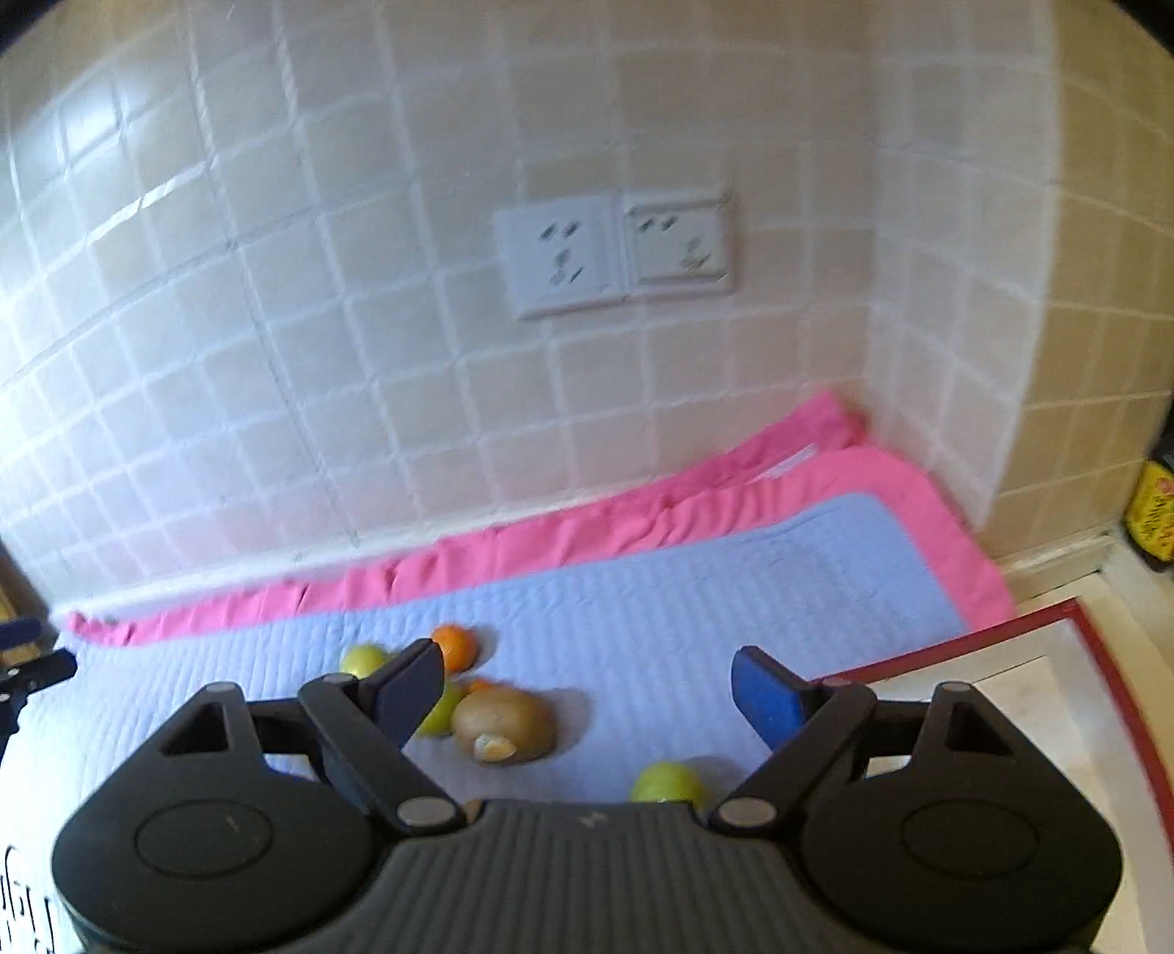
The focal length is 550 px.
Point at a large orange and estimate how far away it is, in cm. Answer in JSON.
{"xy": [458, 643], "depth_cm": 39.9}
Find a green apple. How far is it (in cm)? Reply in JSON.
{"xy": [666, 780], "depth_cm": 28.8}
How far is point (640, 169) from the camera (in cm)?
33.9
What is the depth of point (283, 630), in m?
0.447
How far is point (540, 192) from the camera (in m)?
0.342
